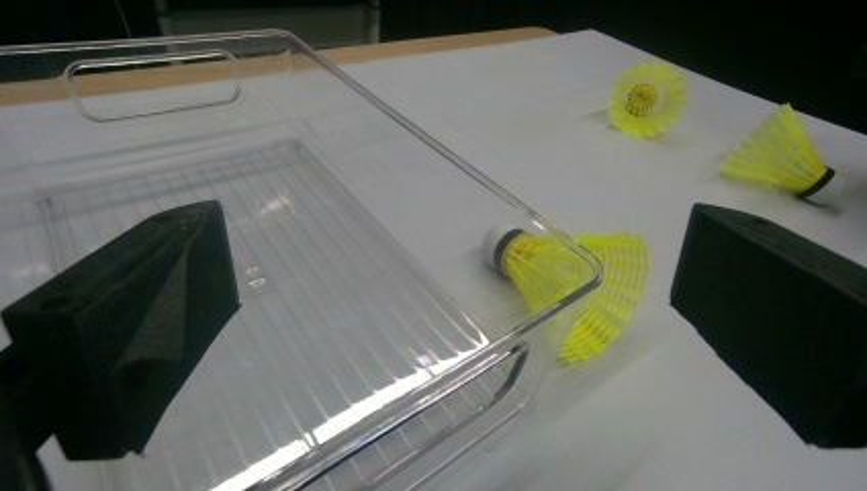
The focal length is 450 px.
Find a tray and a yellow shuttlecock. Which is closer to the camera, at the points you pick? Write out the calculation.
Tray: pixel (381, 354), depth: about 19.9 cm
Yellow shuttlecock: pixel (649, 93), depth: about 39.8 cm
Depths: 19.9 < 39.8
Answer: tray
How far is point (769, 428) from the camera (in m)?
0.195
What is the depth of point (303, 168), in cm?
30.3
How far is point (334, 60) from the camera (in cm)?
48.0
